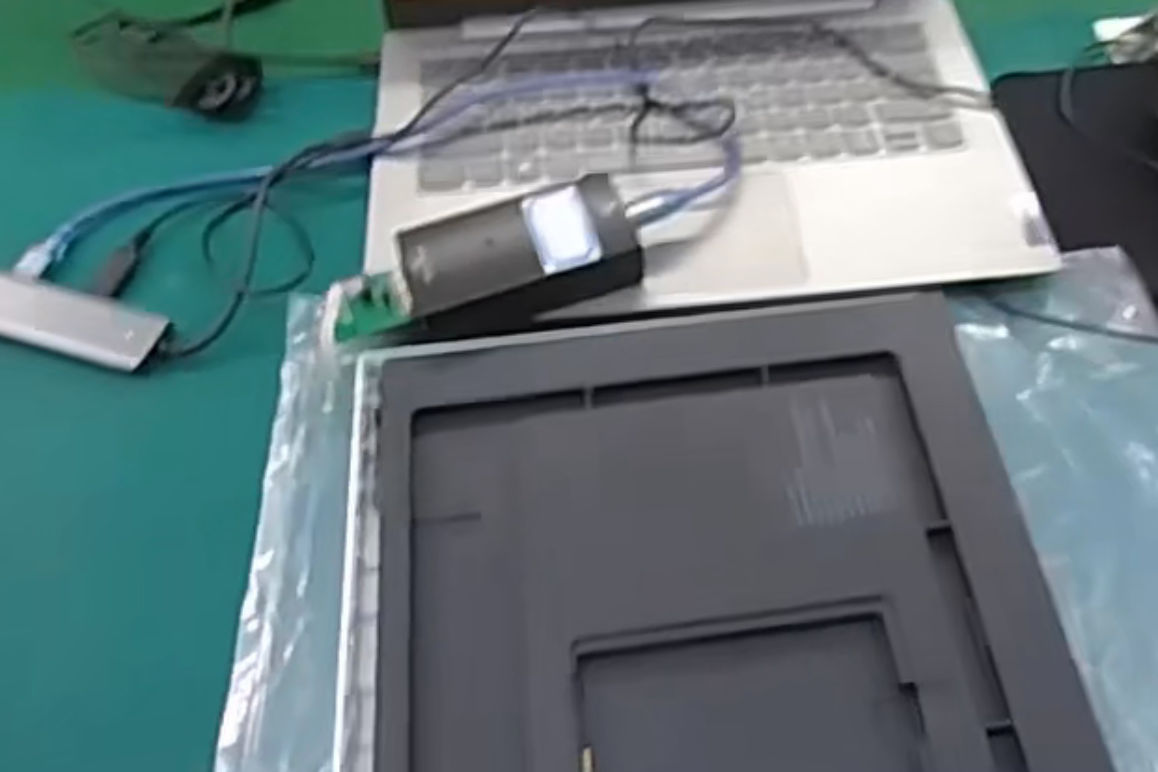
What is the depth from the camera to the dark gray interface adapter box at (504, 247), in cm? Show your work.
Edges: (402, 295), (634, 224)
True size across the view ≈ 10.8 cm
Size in the image = √((634 - 402)² + (295 - 224)²) = 243 px
Focal length ≈ 1120 px
Depth = focal length × true size / size in the image = 1120 × 10.8 / 243 = 49.8 cm
